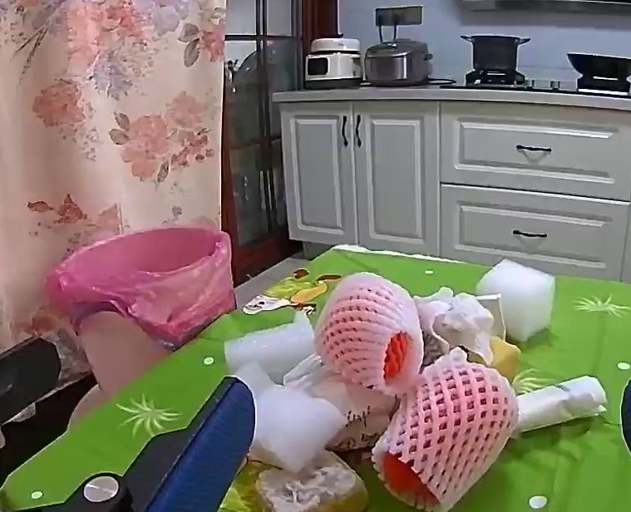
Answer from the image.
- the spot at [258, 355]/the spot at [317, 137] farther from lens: The spot at [317, 137]
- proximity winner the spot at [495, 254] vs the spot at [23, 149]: The spot at [23, 149]
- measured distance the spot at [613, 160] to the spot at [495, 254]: 0.59 meters
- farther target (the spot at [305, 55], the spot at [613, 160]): The spot at [305, 55]
